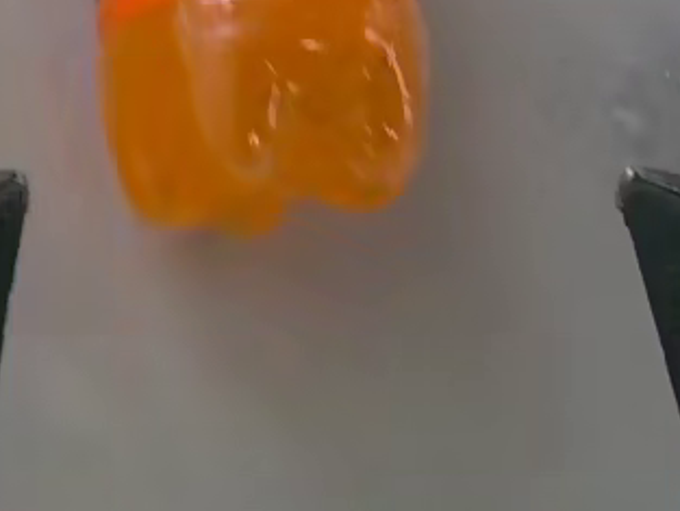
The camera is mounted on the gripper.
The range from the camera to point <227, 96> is 12.1 centimeters.
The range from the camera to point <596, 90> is 22.8 centimeters.
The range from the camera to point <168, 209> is 13.0 centimeters.
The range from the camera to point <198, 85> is 12.1 centimeters.
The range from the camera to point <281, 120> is 12.6 centimeters.
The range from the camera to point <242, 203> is 13.0 centimeters.
